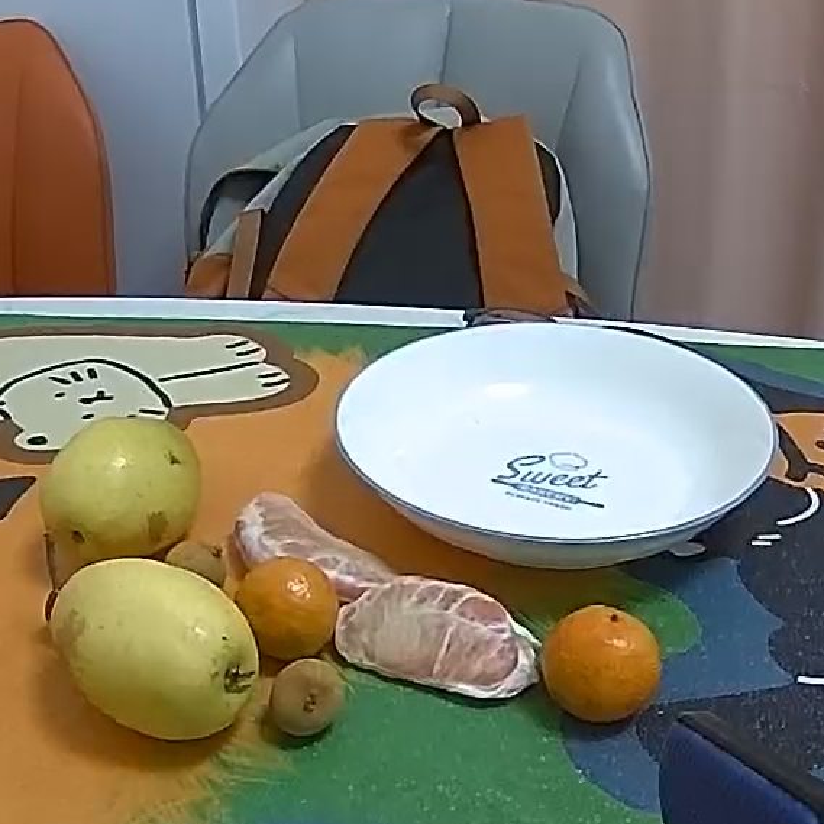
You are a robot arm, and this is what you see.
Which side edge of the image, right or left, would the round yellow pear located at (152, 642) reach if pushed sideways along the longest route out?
right
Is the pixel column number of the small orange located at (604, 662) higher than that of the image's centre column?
yes
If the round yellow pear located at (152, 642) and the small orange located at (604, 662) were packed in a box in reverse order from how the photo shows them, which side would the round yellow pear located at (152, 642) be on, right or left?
right
